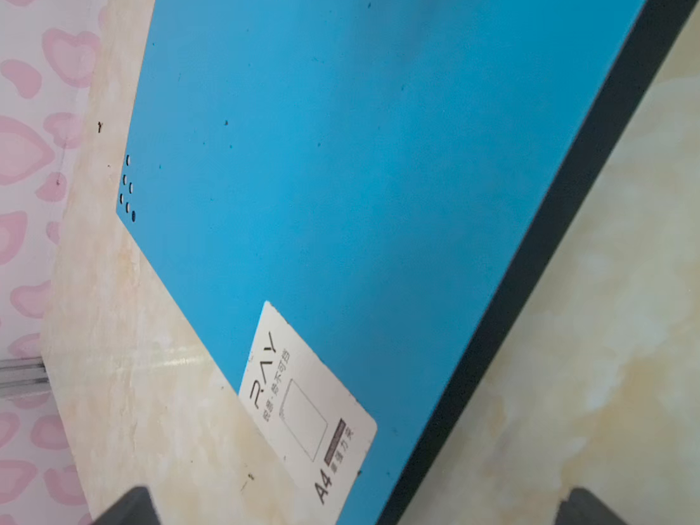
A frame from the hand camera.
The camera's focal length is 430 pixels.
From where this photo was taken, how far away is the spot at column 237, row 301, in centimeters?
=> 21.7 cm.
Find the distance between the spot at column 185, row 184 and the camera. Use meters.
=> 0.257 m.
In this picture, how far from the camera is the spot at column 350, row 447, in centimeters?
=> 16.1 cm.
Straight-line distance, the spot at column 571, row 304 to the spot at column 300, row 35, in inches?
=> 5.8 in.
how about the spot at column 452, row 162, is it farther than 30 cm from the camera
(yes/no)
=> No.
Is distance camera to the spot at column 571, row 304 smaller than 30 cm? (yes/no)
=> Yes.
